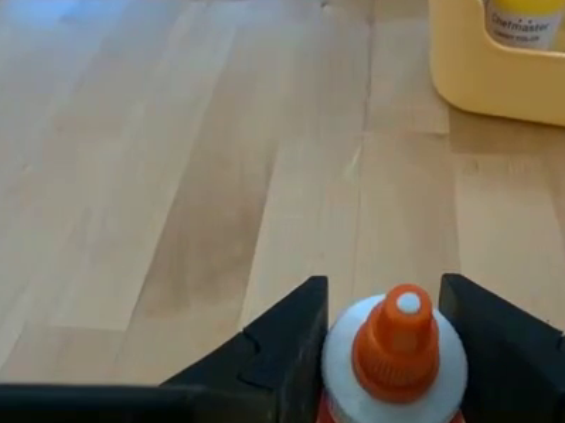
Query: Give me the direct distance from point (258, 139) to point (354, 65). Report lengths in cm. Leave out the unit.
Result: 8.2
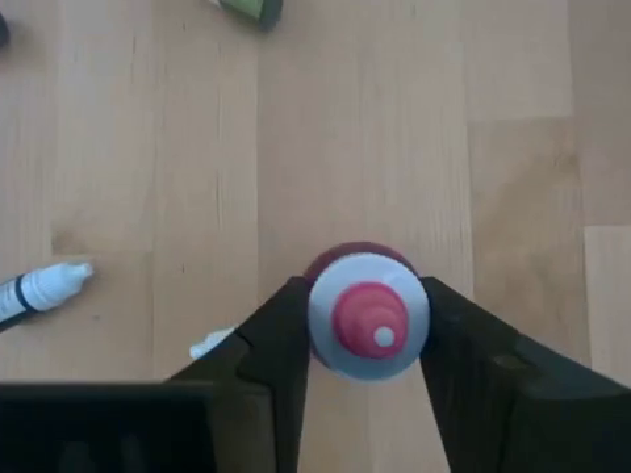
Query: Give me the direct distance from point (176, 250) to the red bottle at (364, 313). Report lengths in cm. Leave out the unit.
Result: 12.5
